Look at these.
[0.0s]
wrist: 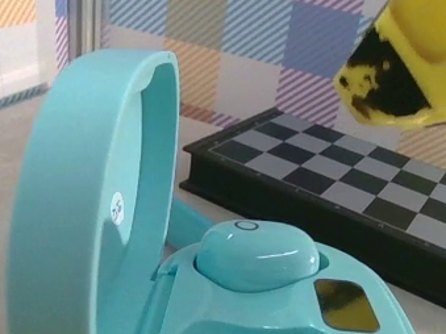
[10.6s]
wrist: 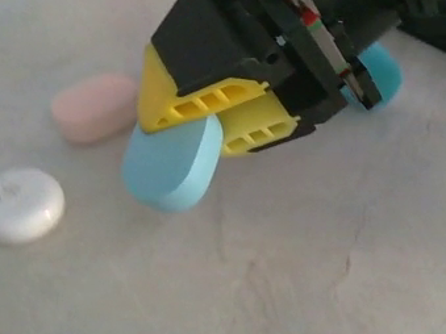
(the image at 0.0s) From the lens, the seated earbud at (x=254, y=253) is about 8 cm away.
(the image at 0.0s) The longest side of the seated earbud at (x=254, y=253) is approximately 2 cm.
